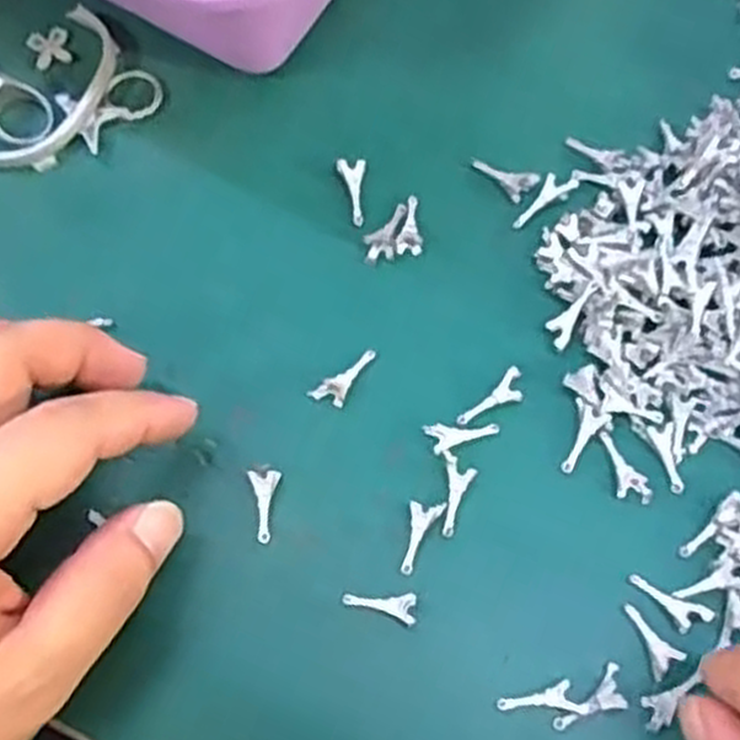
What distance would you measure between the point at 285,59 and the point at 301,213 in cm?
5.7

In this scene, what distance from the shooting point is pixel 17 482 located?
0.716 feet

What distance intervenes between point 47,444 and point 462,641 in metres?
0.123

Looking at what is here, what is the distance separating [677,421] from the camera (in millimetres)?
274

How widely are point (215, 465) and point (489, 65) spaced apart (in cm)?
17.0

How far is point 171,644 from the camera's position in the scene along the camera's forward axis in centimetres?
26.0

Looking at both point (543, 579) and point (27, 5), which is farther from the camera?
point (27, 5)

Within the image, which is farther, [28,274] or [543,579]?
[28,274]

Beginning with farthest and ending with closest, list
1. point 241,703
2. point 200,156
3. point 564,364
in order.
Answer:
point 200,156, point 564,364, point 241,703

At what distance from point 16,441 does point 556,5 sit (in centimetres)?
24.1

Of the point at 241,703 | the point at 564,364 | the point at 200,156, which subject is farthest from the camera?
the point at 200,156

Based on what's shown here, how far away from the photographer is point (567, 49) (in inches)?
13.05

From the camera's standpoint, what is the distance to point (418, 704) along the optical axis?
251 mm

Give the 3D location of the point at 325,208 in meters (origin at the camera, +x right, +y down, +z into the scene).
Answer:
(-0.015, -0.053, 0.304)

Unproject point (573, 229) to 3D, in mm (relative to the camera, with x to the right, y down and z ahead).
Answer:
(64, -45, 294)

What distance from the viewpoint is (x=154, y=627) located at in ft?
0.863

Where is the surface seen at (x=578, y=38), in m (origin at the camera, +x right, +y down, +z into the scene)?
(0.075, -0.119, 0.333)

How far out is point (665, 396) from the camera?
0.276 meters

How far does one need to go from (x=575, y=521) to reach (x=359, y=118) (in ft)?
0.494

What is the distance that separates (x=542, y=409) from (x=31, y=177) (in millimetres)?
183

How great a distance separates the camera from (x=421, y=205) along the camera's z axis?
303 millimetres

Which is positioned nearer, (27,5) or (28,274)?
(28,274)

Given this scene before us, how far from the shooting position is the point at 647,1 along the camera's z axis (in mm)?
335
